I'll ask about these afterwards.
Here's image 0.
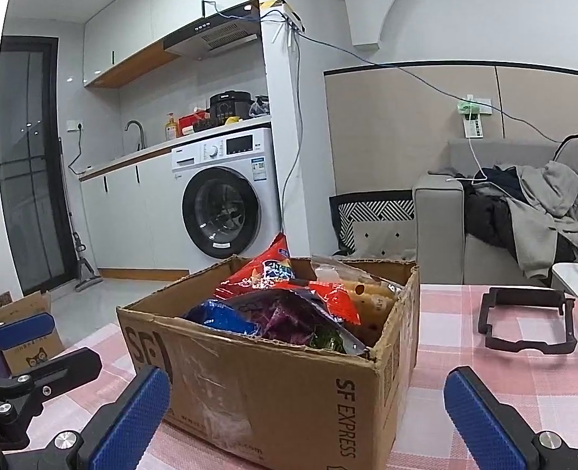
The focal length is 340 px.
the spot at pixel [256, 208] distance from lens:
203 cm
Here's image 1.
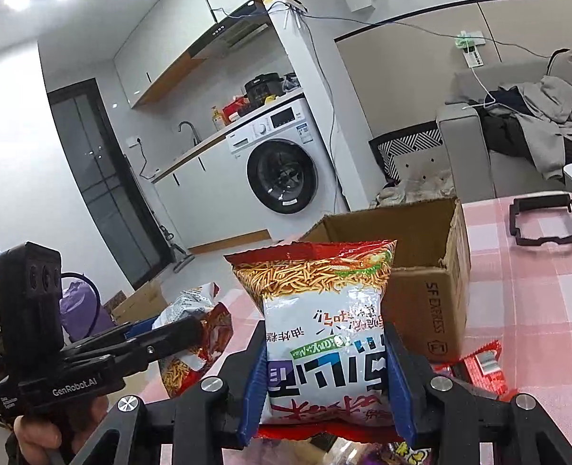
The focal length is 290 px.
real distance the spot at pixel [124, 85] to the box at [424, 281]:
391 cm
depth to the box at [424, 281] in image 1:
22 cm
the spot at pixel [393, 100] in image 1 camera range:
221 cm
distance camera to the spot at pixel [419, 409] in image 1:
6 cm
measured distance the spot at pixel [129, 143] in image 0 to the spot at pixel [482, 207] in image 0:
322 cm
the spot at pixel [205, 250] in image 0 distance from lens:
221 cm
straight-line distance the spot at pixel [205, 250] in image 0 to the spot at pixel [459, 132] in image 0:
198 cm
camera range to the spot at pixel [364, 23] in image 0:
228 cm
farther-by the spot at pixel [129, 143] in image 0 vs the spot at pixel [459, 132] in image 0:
102 cm
